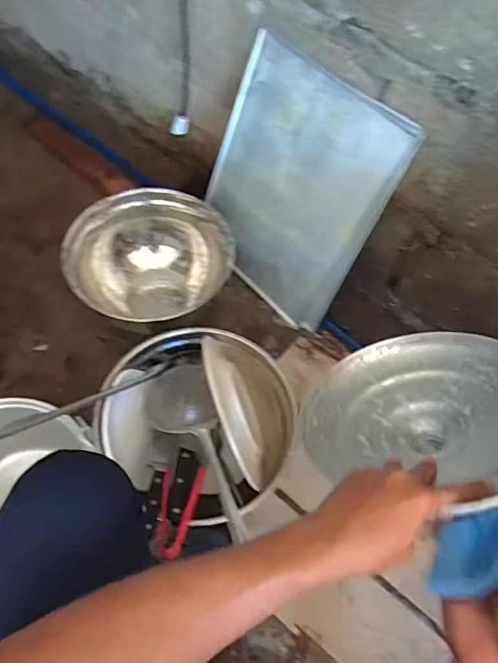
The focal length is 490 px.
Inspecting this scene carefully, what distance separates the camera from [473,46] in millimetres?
614

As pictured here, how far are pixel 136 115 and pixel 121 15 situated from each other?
261 millimetres

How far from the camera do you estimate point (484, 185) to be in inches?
28.76

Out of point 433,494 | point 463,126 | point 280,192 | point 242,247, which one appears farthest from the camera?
point 242,247

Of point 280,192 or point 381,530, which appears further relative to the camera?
point 280,192

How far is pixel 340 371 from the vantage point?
0.635 meters

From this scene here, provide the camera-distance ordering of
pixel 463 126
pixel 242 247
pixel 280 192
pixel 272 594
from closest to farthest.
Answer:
pixel 272 594 < pixel 463 126 < pixel 280 192 < pixel 242 247

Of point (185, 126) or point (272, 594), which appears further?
point (185, 126)

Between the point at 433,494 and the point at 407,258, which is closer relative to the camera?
the point at 433,494

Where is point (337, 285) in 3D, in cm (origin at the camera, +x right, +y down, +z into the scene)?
(16.8, -8.8, 93.4)

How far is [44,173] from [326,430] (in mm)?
963

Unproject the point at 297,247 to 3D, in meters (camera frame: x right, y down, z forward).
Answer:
(0.093, -0.161, 0.949)

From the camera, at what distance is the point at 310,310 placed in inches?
38.72

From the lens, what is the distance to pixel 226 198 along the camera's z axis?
39.51 inches

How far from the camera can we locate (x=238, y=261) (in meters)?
1.043

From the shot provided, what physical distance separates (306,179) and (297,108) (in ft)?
0.386

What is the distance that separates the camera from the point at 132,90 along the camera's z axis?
118.4cm

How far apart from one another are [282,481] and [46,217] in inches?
32.90

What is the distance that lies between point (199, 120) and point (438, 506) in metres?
0.945

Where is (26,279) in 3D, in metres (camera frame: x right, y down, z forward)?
(-0.482, -0.113, 1.069)

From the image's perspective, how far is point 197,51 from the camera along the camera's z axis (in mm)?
927

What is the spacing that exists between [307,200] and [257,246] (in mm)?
154

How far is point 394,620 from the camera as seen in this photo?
0.785 meters
